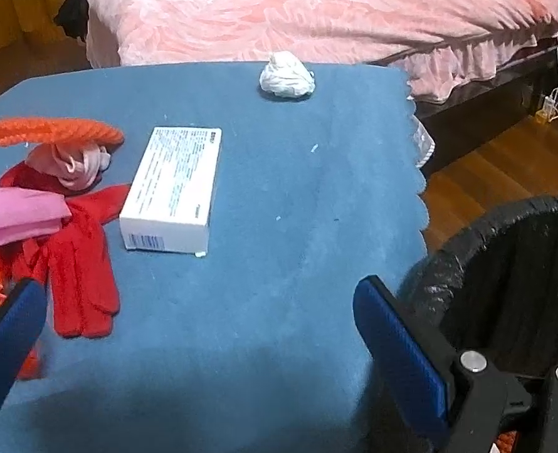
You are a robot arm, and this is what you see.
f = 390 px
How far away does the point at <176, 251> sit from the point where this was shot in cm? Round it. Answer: Approximately 24 cm.
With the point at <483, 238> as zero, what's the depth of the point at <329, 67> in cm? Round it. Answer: Approximately 23 cm.
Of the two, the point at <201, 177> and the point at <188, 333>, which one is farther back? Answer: The point at <201, 177>.
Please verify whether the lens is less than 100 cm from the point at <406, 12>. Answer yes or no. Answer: Yes.
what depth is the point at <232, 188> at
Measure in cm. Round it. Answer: Approximately 29 cm.
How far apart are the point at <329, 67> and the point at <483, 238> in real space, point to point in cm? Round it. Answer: Approximately 31 cm.
